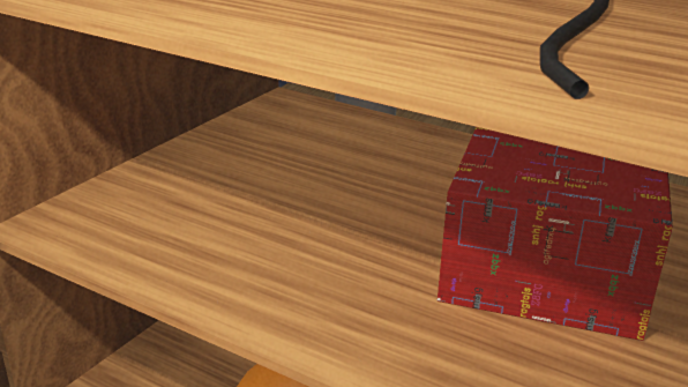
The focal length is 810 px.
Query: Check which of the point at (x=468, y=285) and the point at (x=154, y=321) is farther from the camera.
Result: point at (x=154, y=321)
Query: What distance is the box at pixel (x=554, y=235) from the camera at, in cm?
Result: 37.3
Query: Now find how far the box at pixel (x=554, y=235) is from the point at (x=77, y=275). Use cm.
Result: 24.2
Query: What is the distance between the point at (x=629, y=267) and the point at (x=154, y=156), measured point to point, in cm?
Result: 32.3
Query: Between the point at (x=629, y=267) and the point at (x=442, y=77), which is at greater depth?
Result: point at (x=629, y=267)
